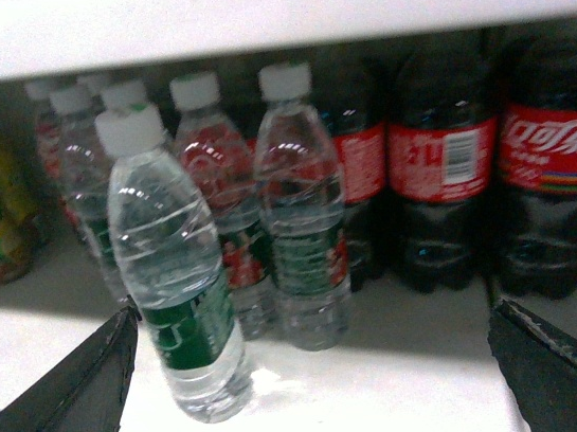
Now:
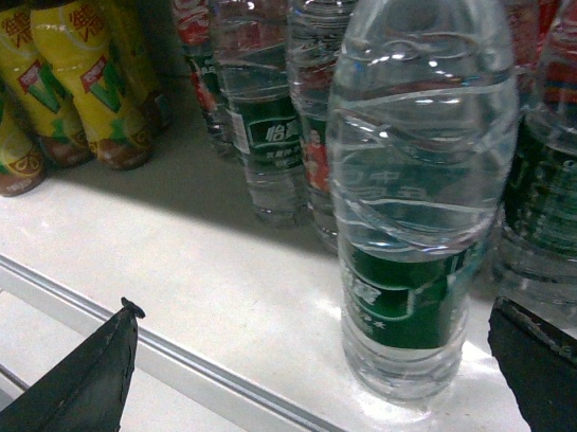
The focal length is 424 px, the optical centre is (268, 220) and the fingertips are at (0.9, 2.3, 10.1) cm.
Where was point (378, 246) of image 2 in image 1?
[154, 304]
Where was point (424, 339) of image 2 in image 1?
[198, 359]
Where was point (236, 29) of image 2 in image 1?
[77, 172]
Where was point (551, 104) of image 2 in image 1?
[264, 209]
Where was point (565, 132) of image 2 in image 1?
[275, 224]
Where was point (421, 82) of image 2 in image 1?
[151, 214]
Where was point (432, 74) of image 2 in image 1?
[157, 210]
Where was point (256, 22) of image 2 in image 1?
[89, 169]
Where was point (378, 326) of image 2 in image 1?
[168, 356]
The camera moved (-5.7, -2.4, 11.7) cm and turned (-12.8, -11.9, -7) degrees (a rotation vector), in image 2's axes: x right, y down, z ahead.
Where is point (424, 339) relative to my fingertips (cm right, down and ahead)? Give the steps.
In image 1: (198, 359)
Lens distortion: small
With the camera's turn undone = (198, 359) rotated by (12.8, 11.9, 7) degrees = (278, 255)
Shift in x = 278 - 424 = -146 px
Pixels from centre = 278 - 268 = 10 px
Depth = (focal length * move right - pixels from centre * move ahead) / shift = (424 * (-5.7) - 10 * 11.7) / (-146) = (-2416.8 - 117) / (-146) = -2533.8 / (-146) = 17.4 cm
Right of the camera = (x - centre x) * depth / focal length = (424 - 268) * 17.4 / 424 = 6.4 cm
Down from the camera = (y - centre y) * depth / focal length = (339 - 220) * 17.4 / 424 = 4.9 cm
From the fingertips = (right, down, depth) - fingertips = (6.4, 4.9, 17.4) - (0.9, 2.3, 10.1) = (5.5, 2.6, 7.3) cm
Would the fingertips close on that exact spot? no
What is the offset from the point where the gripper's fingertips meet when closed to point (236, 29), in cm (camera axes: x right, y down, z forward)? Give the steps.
In image 1: (77, 172)
Lens distortion: small
With the camera's turn undone = (77, 172) rotated by (12.8, 11.9, 7) degrees = (181, 61)
Shift in x = 181 - 236 = -55 px
Pixels from centre = 181 - 268 = -87 px
Depth = (focal length * move right - pixels from centre * move ahead) / shift = (424 * (-5.7) - (-87) * 11.7) / (-55) = (-2416.8 - (-1017.9)) / (-55) = -1398.9 / (-55) = 25.4 cm
Right of the camera = (x - centre x) * depth / focal length = (236 - 268) * 25.4 / 424 = -1.9 cm
Down from the camera = (y - centre y) * depth / focal length = (29 - 220) * 25.4 / 424 = -11.4 cm
From the fingertips = (right, down, depth) - fingertips = (-1.9, -11.4, 25.4) - (0.9, 2.3, 10.1) = (-2.8, -13.7, 15.3) cm
Would the fingertips close on that exact spot? no
